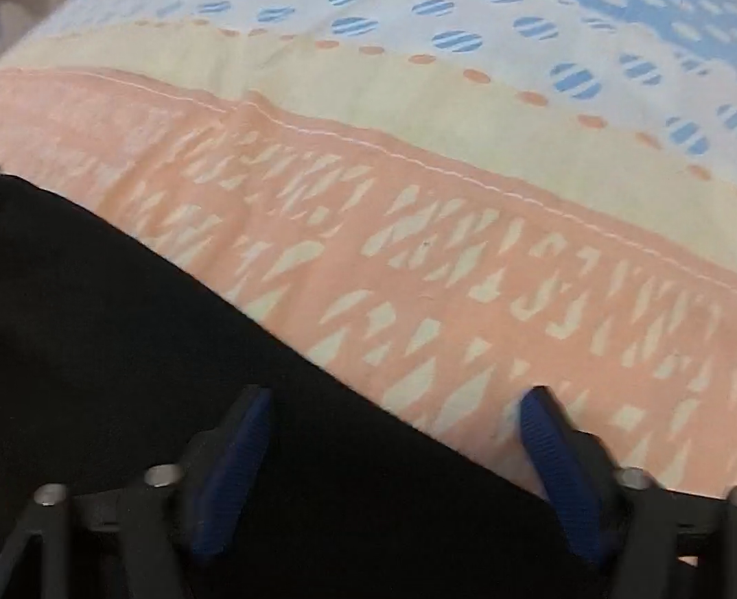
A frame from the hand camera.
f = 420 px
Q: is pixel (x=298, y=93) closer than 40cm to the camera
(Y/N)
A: Y
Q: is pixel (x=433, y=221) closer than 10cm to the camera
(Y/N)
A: N
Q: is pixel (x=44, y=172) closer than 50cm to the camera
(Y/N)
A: Y
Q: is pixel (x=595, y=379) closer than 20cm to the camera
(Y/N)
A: Y
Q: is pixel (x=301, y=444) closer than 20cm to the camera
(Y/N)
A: Y
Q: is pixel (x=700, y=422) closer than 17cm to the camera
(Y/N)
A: Y
